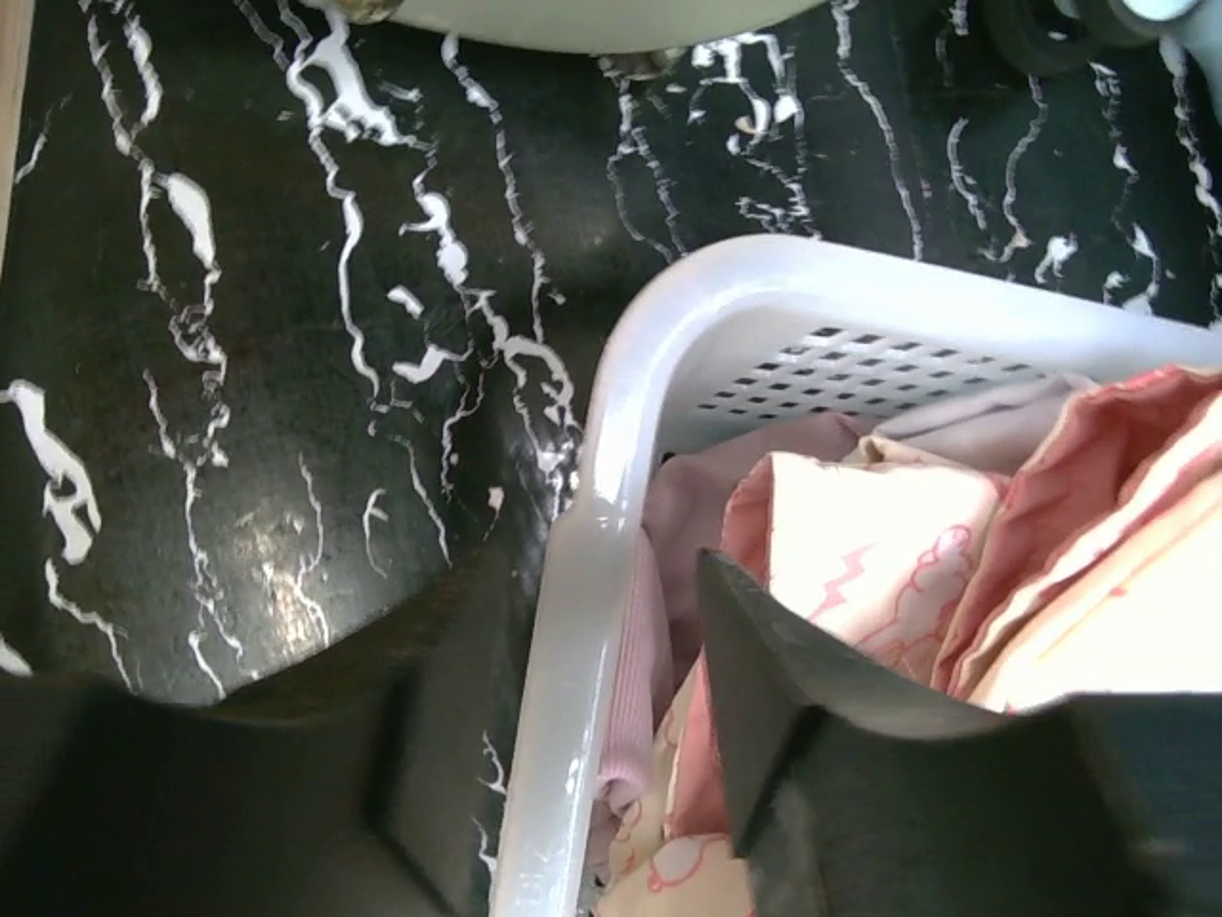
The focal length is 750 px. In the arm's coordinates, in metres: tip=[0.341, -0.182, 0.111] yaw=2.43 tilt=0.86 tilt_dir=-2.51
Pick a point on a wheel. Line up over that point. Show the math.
Wheel: pixel (1041, 42)
Going straight down, the gripper lands at: (604, 562)
Gap right in the picture ~ 0.178 m
Gap up in the picture ~ 0.168 m
Picture right, in the arm's axes = (cos(yaw), sin(yaw)) = (cos(2.43), sin(2.43)) = (-0.757, 0.653)
Picture up, in the arm's axes = (-sin(yaw), cos(yaw)) = (-0.653, -0.757)
Move = gap right * picture right + gap up * picture up = 0.178 * (-0.757, 0.653) + 0.168 * (-0.653, -0.757) = (-0.244, -0.011) m
New position = tip + move = (0.341, -0.182) + (-0.244, -0.011) = (0.097, -0.193) m
Length of the move = sqrt((-0.244)**2 + (-0.011)**2) = 0.244 m
Lined up to begin with (within 0.02 m)? 0.244 >= 0.02, so no
